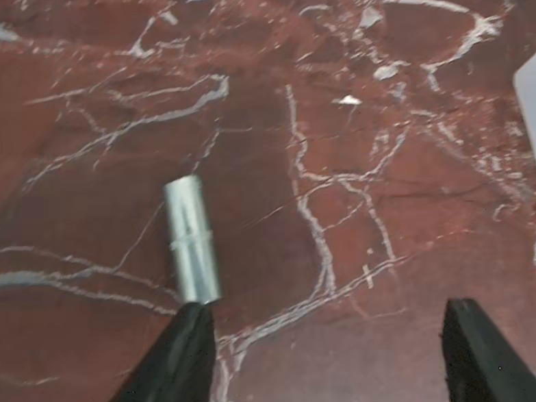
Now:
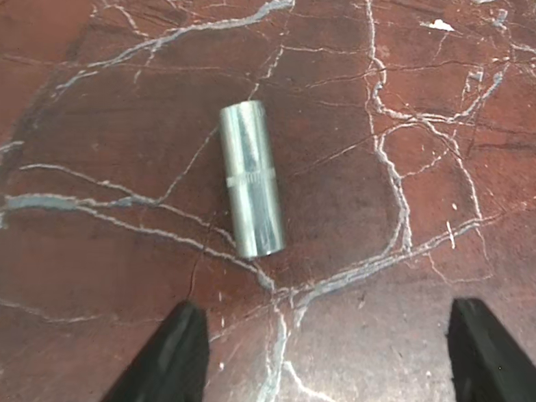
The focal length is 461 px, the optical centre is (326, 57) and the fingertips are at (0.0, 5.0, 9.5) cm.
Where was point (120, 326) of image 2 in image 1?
[80, 384]
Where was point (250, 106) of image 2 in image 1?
[188, 180]
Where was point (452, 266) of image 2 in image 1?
[371, 303]
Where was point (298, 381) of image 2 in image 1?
out of view
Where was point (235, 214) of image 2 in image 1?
[179, 273]
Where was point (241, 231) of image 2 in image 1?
[184, 287]
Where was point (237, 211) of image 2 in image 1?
[180, 270]
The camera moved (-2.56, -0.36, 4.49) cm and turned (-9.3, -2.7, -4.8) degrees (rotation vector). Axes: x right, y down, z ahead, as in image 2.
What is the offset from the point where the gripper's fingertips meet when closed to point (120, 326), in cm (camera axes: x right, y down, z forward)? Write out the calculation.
In image 1: (80, 384)
Lens distortion: small
With the camera's turn undone = (80, 384) rotated by (9.3, 2.7, 4.8) degrees = (107, 259)
Disparity in y = 259 − 326 = -67 px
Pixels from centre = 259 − 57 = 202 px
Depth = (focal length × move down − pixels from centre × move ahead) ÷ disparity = (461 × (-0.36) − 202 × 4.49) ÷ (-67) = (-165.96 − 906.98) ÷ (-67) = -1072.94 ÷ (-67) = 16.0 cm
Right of the camera ≈ -7.1 cm
Down from the camera ≈ 8.7 cm
From the fingertips = (right, down, depth) − fingertips = (-7.1, 8.7, 16.0) − (0.0, 5.0, 9.5) = (-7.1, 3.7, 6.5) cm
Between the fingers? no
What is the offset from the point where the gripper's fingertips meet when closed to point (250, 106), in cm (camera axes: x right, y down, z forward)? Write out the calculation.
In image 1: (188, 180)
Lens distortion: small
With the camera's turn undone = (188, 180) rotated by (9.3, 2.7, 4.8) degrees = (208, 91)
Disparity in x = 208 − 250 = -42 px
Pixels from centre = 208 − 326 = -118 px
Depth = (focal length × move right − pixels from centre × move ahead) ÷ disparity = (461 × (-2.56) − (-118) × 4.49) ÷ (-42) = (-1180.16 − (-529.82)) ÷ (-42) = -650.34 ÷ (-42) = 15.5 cm
Right of the camera ≈ -2.6 cm
Down from the camera ≈ 1.5 cm
From the fingertips = (right, down, depth) − fingertips = (-2.6, 1.5, 15.5) − (0.0, 5.0, 9.5) = (-2.6, -3.5, 6.0) cm
Between the fingers? no
